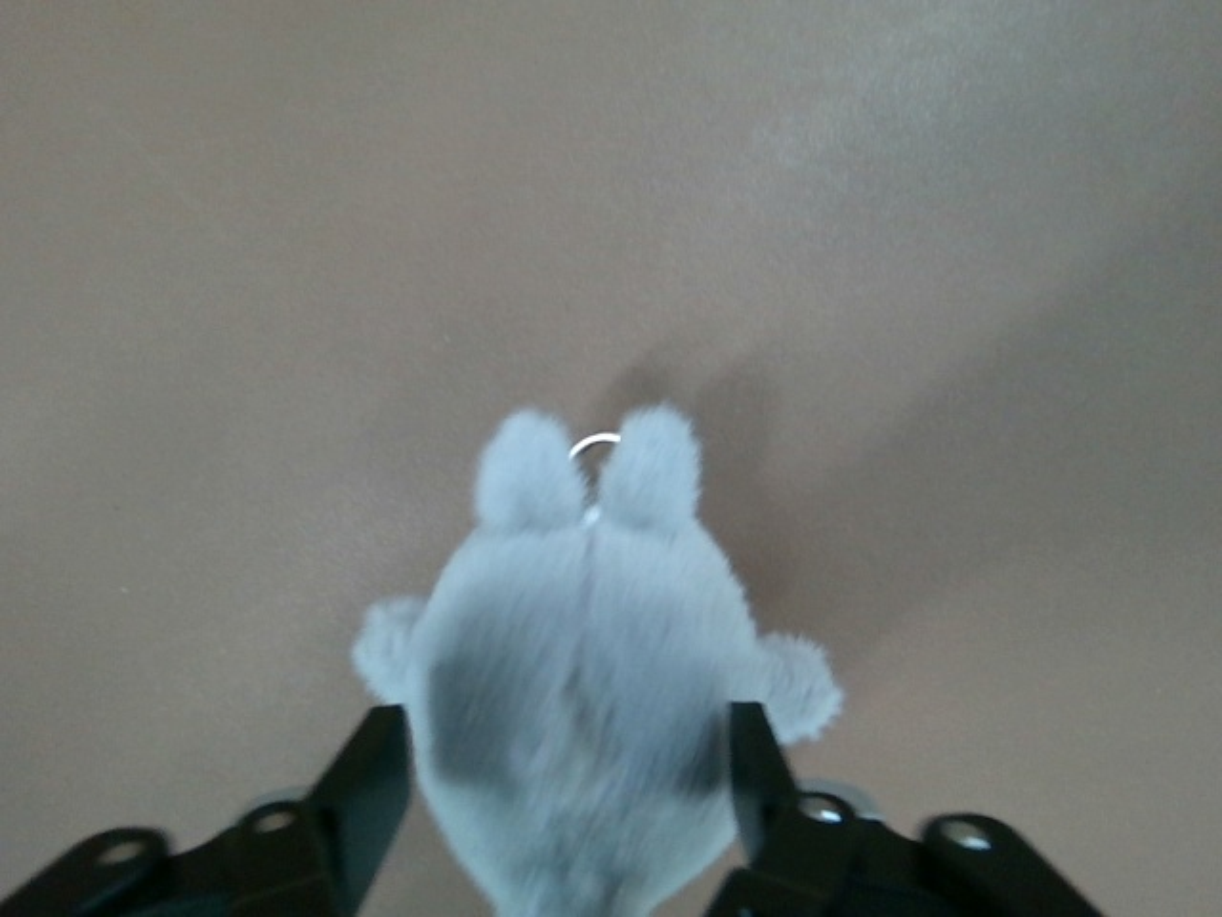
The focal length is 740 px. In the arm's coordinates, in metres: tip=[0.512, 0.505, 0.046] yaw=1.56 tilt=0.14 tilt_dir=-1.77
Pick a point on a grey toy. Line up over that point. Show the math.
Grey toy: pixel (583, 671)
Going straight down, the gripper lands at: (566, 730)
Error right in the image ≈ 0.007 m
Error up in the image ≈ 0.021 m
Image right, in the arm's axes = (cos(yaw), sin(yaw)) = (cos(1.56), sin(1.56)) = (0.011, 1.000)
Image up, in the arm's axes = (-sin(yaw), cos(yaw)) = (-1.000, 0.011)
Move = error right × image right + error up × image up = 0.007 × (0.011, 1.000) + 0.021 × (-1.000, 0.011) = (-0.021, 0.007) m
New position = tip + move = (0.512, 0.505) + (-0.021, 0.007) = (0.491, 0.512) m
Length of the move = √((-0.021)² + 0.007²) = 0.022 m
Lined up before the move (within 0.02 m)? 0.022 ≥ 0.02, so no
